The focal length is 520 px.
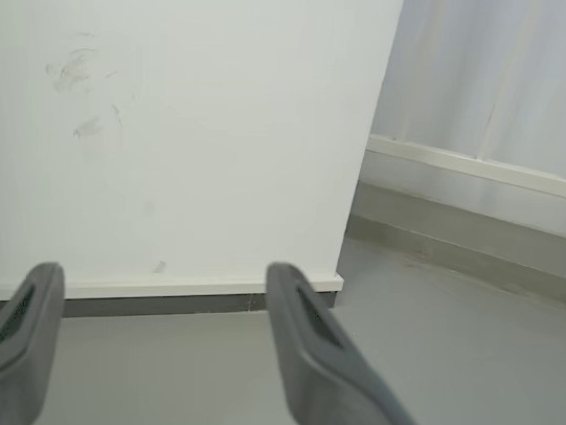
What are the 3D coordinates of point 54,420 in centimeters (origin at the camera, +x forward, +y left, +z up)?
(71.7, 34.0, -31.7)

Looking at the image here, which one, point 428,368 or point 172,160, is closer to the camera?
point 172,160

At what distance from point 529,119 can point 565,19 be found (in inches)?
9.88

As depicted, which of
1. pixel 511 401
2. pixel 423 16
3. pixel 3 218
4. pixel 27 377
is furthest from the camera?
pixel 423 16

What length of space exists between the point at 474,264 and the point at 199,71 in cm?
91.3

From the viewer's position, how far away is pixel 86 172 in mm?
867

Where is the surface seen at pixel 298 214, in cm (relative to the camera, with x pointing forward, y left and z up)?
(103.6, -2.7, -0.3)

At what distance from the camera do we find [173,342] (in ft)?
3.105

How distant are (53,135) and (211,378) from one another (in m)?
0.498

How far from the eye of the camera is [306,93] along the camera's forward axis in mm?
950

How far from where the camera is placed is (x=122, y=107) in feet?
2.785

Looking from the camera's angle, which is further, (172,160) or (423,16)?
(423,16)

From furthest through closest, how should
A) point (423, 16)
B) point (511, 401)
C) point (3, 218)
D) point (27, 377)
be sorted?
point (423, 16)
point (511, 401)
point (3, 218)
point (27, 377)

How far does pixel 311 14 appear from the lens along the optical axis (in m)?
0.900

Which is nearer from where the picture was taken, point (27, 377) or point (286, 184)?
point (27, 377)

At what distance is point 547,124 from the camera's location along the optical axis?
156.1cm

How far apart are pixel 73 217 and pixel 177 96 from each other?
28.3 centimetres

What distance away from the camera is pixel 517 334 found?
120.5 centimetres

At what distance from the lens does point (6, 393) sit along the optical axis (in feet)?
0.254

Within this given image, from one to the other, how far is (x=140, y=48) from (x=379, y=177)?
3.633 ft

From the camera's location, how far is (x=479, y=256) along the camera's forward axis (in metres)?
1.435

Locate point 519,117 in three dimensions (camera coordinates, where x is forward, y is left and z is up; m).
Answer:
(1.581, -0.615, 0.249)

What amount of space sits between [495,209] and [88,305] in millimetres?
1229
